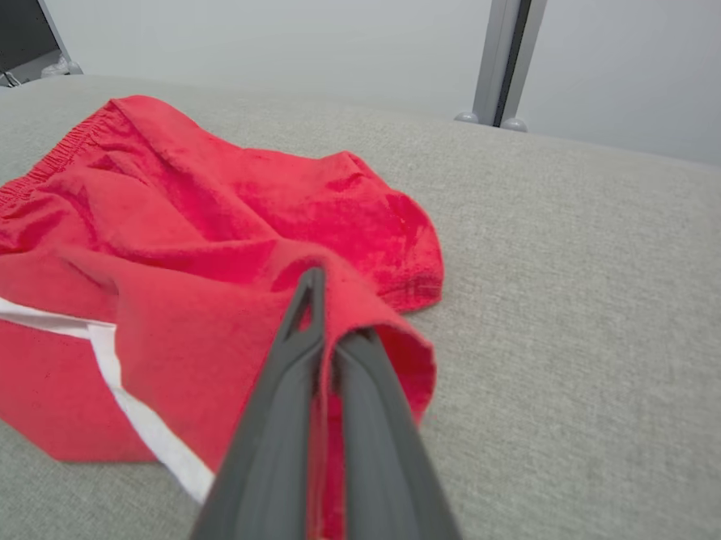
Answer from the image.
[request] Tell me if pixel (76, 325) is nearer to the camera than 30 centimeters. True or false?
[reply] true
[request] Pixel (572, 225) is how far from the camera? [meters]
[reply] 0.245 meters
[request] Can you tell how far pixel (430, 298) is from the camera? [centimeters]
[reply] 19.1 centimeters
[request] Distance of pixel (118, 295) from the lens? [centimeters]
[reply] 17.0 centimeters
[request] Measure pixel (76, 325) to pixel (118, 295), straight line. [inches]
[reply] 1.2 inches
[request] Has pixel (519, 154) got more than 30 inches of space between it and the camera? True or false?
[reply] false
